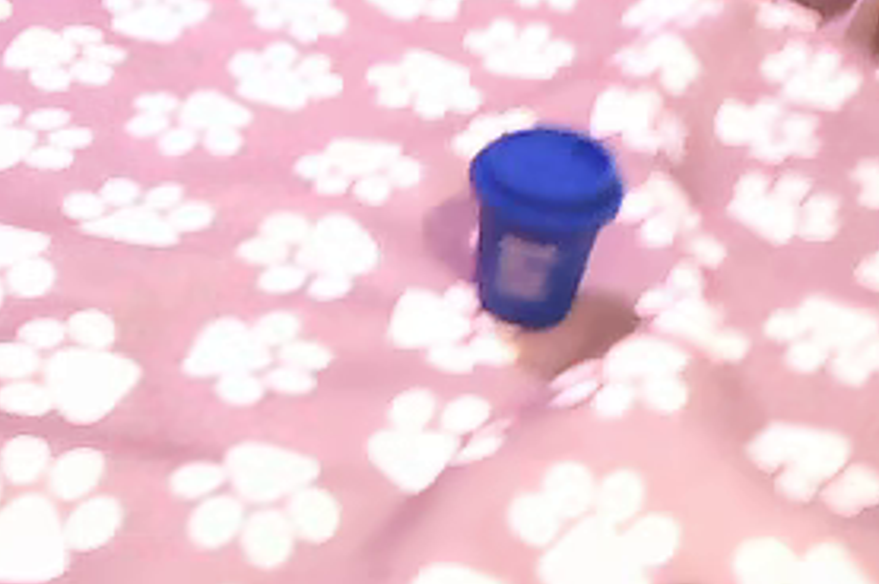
Input: How far is the paw-print tablecloth at [80, 503] away from the coffee capsule at [544, 220]?
(A) 6.1 cm (B) 3.3 cm (C) 1.8 cm (D) 11.4 cm
Output: (D)
Input: Quick check: width of the coffee capsule at [544, 220]?
(A) 13.3 cm (B) 1.3 cm (C) 2.9 cm (D) 6.2 cm
Output: (C)
Input: What's the overall length of the coffee capsule at [544, 220]?
(A) 4.8 cm (B) 6.8 cm (C) 14.0 cm (D) 9.8 cm
Output: (A)
Input: How far does the paw-print tablecloth at [80, 503] lie from the point of view of this shot?
(A) 50.2 cm (B) 28.1 cm
Output: (B)
